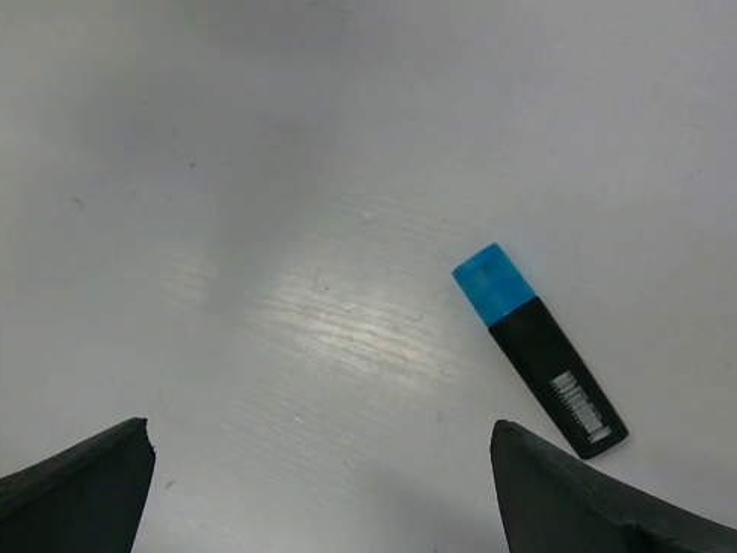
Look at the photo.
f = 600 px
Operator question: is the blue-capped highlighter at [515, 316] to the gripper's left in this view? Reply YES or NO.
NO
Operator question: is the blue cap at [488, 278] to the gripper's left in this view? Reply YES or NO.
NO
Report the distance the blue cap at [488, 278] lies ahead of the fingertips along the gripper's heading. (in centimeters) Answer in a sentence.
Ignoring sideways offset, the blue cap at [488, 278] is ahead of the fingertips along the approach axis by 12 centimeters.
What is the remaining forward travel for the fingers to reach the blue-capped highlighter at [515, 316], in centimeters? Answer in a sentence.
The gripper's remaining advance to be level with the blue-capped highlighter at [515, 316] is 10 centimeters.
